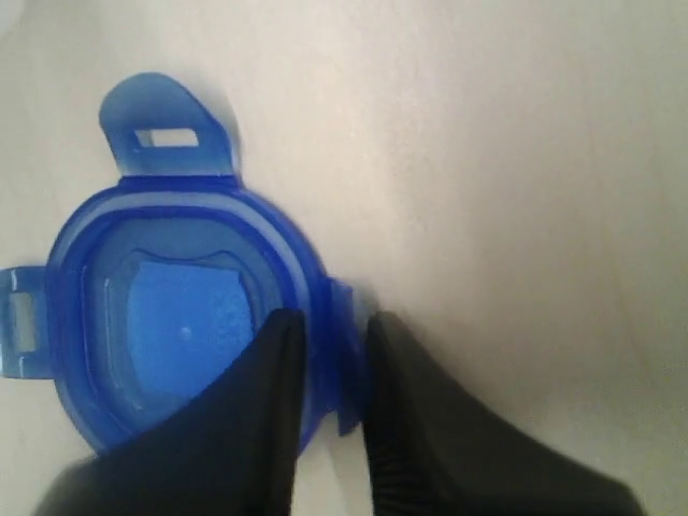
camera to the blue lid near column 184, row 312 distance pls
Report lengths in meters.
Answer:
0.126 metres.
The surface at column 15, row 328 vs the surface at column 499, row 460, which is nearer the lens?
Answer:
The surface at column 499, row 460.
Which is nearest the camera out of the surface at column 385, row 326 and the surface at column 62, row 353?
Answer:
The surface at column 385, row 326.
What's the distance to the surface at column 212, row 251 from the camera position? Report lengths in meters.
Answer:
0.122 metres.
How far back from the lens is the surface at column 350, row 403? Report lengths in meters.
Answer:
0.119 metres.
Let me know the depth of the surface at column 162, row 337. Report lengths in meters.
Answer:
0.129 metres.
